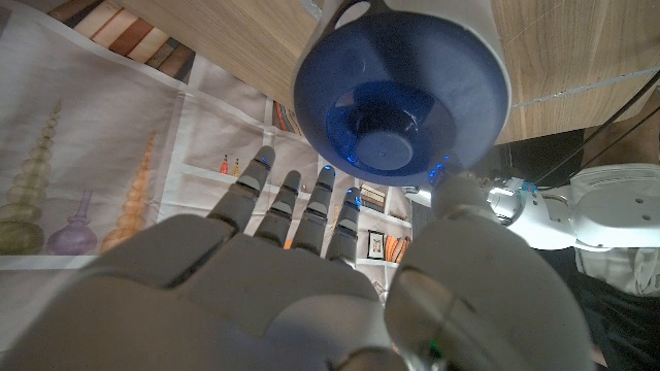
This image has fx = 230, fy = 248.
| pixel 307,27 distance to camera (mm) | 410 |
| pixel 584,22 distance from pixel 126,80 (mm) | 756 |
| pixel 227,42 distance from lens (mm) | 453 |
| pixel 146,189 distance to camera (mm) | 399 |
| est. distance pixel 111,47 to pixel 104,90 (mm) | 74 |
| pixel 111,47 depth value (mm) | 391 |
| depth of pixel 126,80 (mm) | 397 |
| range to pixel 104,90 (mm) | 376 |
